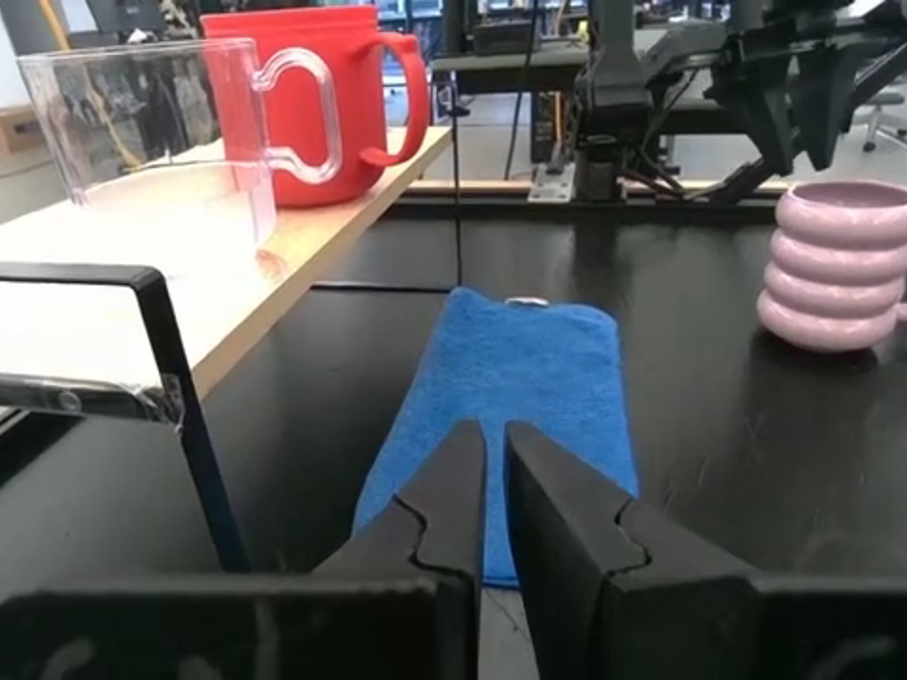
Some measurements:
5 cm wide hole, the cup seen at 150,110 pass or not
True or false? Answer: false
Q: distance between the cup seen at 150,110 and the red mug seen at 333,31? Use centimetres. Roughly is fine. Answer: about 13 cm
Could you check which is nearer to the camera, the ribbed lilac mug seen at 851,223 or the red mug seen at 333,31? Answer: the red mug
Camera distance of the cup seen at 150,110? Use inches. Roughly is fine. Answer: about 7 in
